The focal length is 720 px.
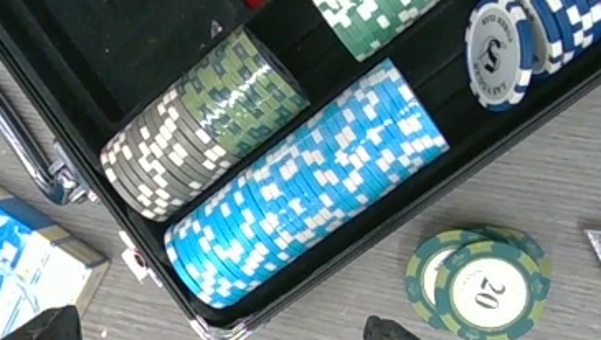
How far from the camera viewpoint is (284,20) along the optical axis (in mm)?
291

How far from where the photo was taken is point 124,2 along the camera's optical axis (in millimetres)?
313

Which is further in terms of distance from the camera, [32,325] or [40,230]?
[40,230]

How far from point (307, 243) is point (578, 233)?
106 millimetres

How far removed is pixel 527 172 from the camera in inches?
11.44

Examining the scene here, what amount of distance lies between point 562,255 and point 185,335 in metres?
0.165

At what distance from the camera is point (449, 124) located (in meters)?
0.284

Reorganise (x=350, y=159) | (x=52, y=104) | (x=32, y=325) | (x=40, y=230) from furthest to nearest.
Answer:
(x=40, y=230) > (x=52, y=104) > (x=350, y=159) > (x=32, y=325)

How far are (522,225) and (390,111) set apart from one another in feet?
0.268

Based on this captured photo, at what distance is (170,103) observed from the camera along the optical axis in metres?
0.271

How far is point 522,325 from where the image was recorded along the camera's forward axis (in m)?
0.271

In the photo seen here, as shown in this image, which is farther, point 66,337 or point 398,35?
point 398,35

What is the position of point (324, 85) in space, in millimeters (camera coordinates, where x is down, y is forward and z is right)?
(-33, 290, 8)

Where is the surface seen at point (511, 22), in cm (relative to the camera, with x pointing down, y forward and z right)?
(-4.8, 25.1, 6.9)

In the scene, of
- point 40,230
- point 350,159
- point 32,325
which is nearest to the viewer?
point 32,325

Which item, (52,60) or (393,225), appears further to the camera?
(52,60)

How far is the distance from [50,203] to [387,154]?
17.0 cm

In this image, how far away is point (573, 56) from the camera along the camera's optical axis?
10.13 inches

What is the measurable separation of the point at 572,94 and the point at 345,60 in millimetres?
84

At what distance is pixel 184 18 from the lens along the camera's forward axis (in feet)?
1.010

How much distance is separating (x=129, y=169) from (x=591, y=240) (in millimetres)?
179

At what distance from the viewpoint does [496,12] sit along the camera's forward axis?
0.259 m

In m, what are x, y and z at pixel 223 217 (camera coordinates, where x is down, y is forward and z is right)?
(0.018, 0.268, -0.030)
